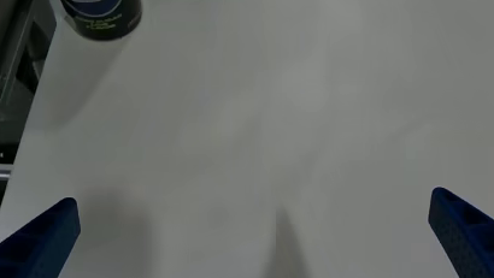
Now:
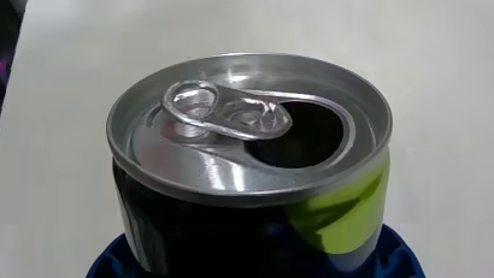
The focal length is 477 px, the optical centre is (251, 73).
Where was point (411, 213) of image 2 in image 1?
[335, 49]
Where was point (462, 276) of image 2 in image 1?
[355, 85]
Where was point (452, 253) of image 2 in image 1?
[353, 73]
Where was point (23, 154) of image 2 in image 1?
out of view
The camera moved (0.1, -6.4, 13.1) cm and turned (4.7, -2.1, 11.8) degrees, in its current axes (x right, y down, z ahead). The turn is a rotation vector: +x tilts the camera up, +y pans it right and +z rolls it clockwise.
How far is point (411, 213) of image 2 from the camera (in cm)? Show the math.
Match in image 1: (335, 49)
Lens distortion: small
With the camera's turn undone = (335, 49) rotated by (-4.7, 2.1, -11.8) degrees = (350, 69)
Shift in y = 69 - 213 = -144 px
Pixels from centre = 69 - 73 = -4 px
Depth = (focal length × move down - pixels from centre × move ahead) / shift = (477 × (-6.4) - (-4) × 13.1) / (-144) = (-3052.8 - (-52.4)) / (-144) = -3000.4 / (-144) = 20.8 cm
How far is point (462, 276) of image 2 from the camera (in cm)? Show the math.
Match in image 1: (355, 85)
Lens distortion: small
With the camera's turn undone = (355, 85) rotated by (-4.7, 2.1, -11.8) degrees = (378, 101)
Shift in y = 101 - 276 = -175 px
Pixels from centre = 101 - 73 = 28 px
Depth = (focal length × move down - pixels from centre × move ahead) / shift = (477 × (-6.4) - 28 × 13.1) / (-175) = (-3052.8 - 366.8) / (-175) = -3419.6 / (-175) = 19.5 cm
